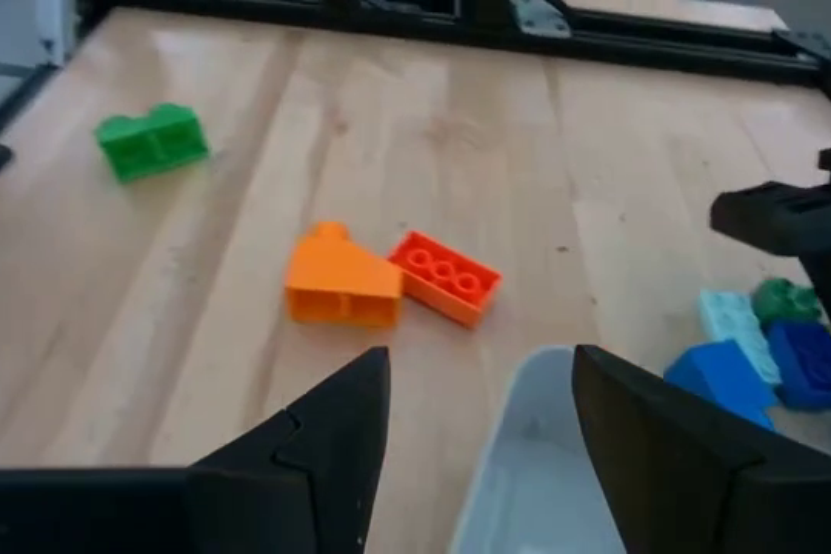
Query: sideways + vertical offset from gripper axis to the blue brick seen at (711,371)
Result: right: 136 millimeters, then down: 81 millimeters
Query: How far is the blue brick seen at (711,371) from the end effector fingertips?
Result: about 205 millimeters
